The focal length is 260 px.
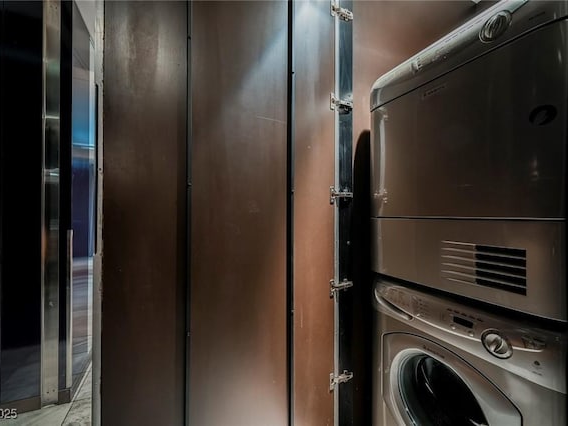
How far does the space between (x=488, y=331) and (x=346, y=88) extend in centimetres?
115

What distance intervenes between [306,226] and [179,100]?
756mm

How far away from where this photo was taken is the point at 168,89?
1.02m

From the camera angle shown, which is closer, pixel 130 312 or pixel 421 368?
pixel 130 312

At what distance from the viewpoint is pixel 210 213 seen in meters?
1.08

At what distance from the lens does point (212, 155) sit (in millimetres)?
1082

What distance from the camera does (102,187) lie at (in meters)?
0.92

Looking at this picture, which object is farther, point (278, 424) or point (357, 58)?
point (357, 58)

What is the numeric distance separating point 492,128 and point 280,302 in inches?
39.6

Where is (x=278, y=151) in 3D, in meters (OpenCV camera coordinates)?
(-0.03, -0.28, 1.21)

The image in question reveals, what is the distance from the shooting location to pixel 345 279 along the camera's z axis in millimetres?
1334

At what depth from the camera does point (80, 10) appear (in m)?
1.38

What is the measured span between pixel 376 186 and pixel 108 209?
111 cm

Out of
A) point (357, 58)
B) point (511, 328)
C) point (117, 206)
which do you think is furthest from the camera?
point (357, 58)

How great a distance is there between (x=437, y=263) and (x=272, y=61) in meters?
1.08

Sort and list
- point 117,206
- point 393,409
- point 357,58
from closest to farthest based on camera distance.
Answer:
point 117,206, point 393,409, point 357,58

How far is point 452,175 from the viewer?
899 mm

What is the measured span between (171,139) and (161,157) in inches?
3.2

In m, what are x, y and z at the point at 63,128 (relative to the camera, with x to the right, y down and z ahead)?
(-1.22, -0.47, 1.45)

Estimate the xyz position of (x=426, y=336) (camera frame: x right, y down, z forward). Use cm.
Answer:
(52, 45, 97)

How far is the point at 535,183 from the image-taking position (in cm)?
69

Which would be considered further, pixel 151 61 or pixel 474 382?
pixel 151 61

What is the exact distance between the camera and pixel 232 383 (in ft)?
3.62
